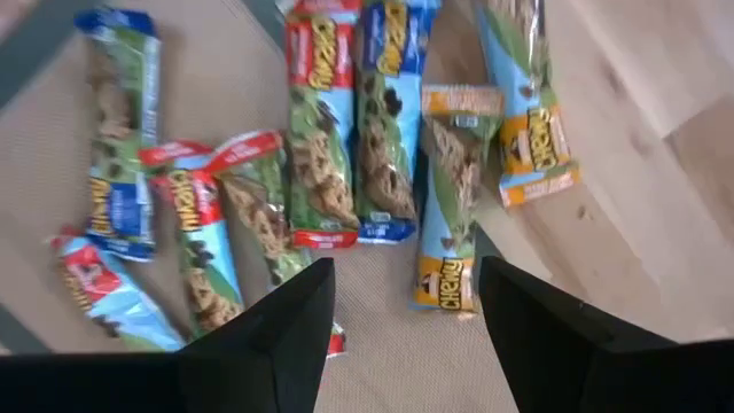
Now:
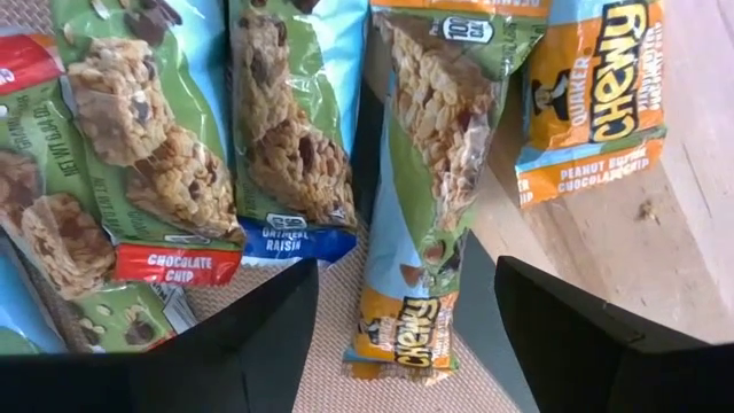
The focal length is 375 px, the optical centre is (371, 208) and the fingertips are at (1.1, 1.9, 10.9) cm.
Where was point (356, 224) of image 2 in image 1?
[415, 218]
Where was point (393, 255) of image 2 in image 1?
[436, 233]
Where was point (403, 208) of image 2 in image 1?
[440, 206]
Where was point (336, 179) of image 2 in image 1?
[406, 193]
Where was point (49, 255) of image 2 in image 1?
[265, 233]
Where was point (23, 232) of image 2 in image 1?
[255, 222]
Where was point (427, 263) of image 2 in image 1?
[455, 236]
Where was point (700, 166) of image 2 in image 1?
[608, 186]
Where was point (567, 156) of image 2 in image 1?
[525, 179]
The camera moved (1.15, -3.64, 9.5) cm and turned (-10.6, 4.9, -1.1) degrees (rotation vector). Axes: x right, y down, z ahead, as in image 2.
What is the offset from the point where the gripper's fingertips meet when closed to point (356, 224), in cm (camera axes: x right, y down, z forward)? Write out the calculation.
In image 1: (415, 218)
Lens distortion: small
With the camera's turn undone = (415, 218) rotated by (10.6, -4.9, 1.1) degrees = (383, 149)
Disparity in y = 149 − 224 = -75 px
Pixels from centre = 149 − 208 = -59 px
Depth = (focal length × move down − pixels from centre × move ahead) / disparity = (375 × (-3.64) − (-59) × 9.5) / (-75) = (-1365 − (-560.5)) / (-75) = -804.5 / (-75) = 10.7 cm
Right of the camera = (x − centre x) × depth / focal length = (356 − 371) × 10.7 / 375 = -0.4 cm
Down from the camera = (y − centre y) × depth / focal length = (224 − 208) × 10.7 / 375 = 0.5 cm
Offset = (right, down, depth) − fingertips = (-0.4, 0.5, 10.7) − (1.1, 1.9, 10.9) = (-1.5, -1.4, -0.2) cm
Between the fingers? maybe
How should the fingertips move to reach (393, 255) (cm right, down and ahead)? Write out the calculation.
In image 1: (436, 233)
Lens distortion: small
With the camera's turn undone = (436, 233) rotated by (10.6, -4.9, 1.1) degrees = (404, 164)
Disparity in y = 164 − 255 = -91 px
Pixels from centre = 164 − 208 = -44 px
Depth = (focal length × move down − pixels from centre × move ahead) / disparity = (375 × (-3.64) − (-44) × 9.5) / (-91) = (-1365 − (-418)) / (-91) = -947 / (-91) = 10.4 cm
Right of the camera = (x − centre x) × depth / focal length = (393 − 371) × 10.4 / 375 = 0.6 cm
Down from the camera = (y − centre y) × depth / focal length = (255 − 208) × 10.4 / 375 = 1.3 cm
Offset = (right, down, depth) − fingertips = (0.6, 1.3, 10.4) − (1.1, 1.9, 10.9) = (-0.5, -0.6, -0.5) cm
Between the fingers? yes
